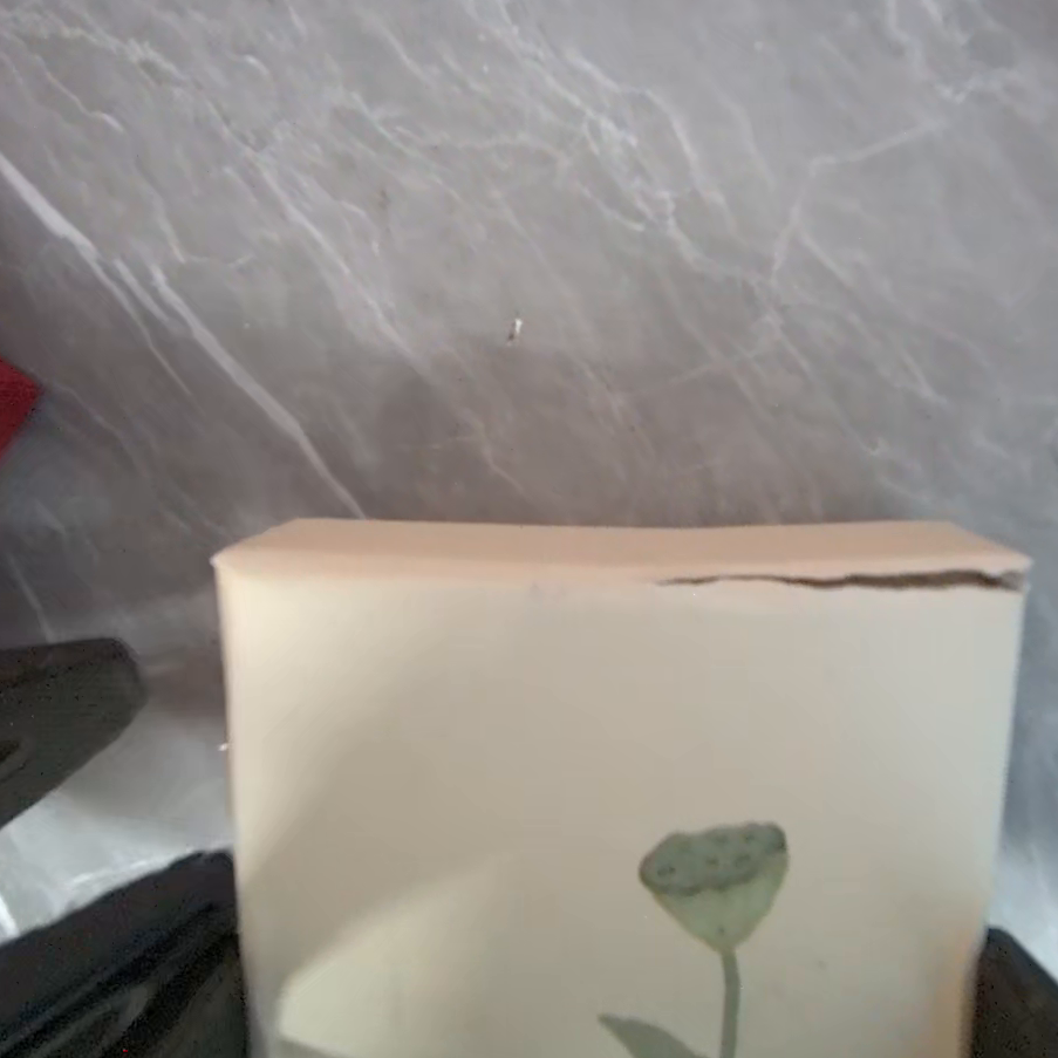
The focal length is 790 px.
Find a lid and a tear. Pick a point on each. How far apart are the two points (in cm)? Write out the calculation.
Lid: at (484, 741), depth ≈ 8.6 cm
Tear: at (852, 581), depth ≈ 8.4 cm
Offset across the image ≈ 4.3 cm
Depth offset = 8.6 − 8.4 = 0.2 cm
Straight-line distance = √(offset across the image² + depth offset²) = √(4.3² + 0.2²) = 4.3 cm
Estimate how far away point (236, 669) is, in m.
0.086
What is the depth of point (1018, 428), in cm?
11.5
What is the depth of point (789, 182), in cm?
11.3
